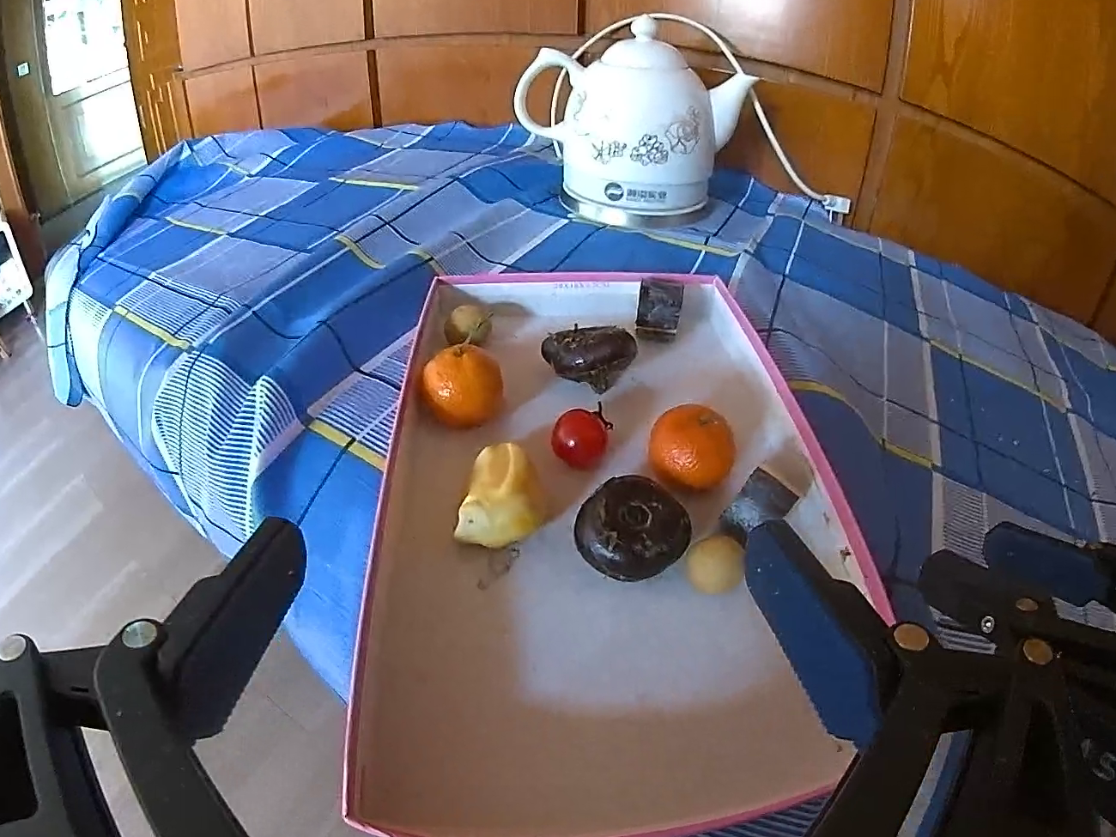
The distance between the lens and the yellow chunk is 194 mm.
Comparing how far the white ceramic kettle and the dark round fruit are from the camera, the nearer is the dark round fruit.
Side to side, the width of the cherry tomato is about 27 mm.
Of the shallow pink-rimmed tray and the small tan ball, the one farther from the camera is the shallow pink-rimmed tray.
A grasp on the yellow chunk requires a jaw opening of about 29 mm.
